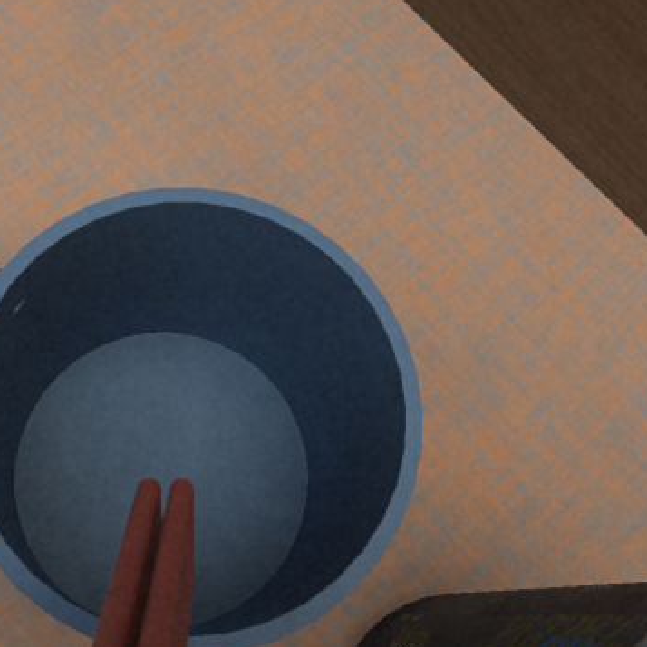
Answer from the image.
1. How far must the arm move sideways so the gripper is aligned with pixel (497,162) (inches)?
3.5 in to the right.
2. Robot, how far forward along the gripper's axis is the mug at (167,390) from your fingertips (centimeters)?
10.9 cm.
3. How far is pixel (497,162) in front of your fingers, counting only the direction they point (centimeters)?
16.8 cm.
